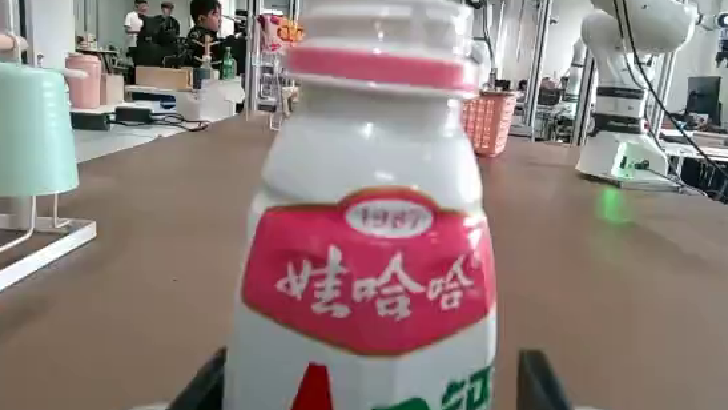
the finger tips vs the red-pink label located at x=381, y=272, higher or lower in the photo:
lower
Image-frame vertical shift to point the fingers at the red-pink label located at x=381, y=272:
up
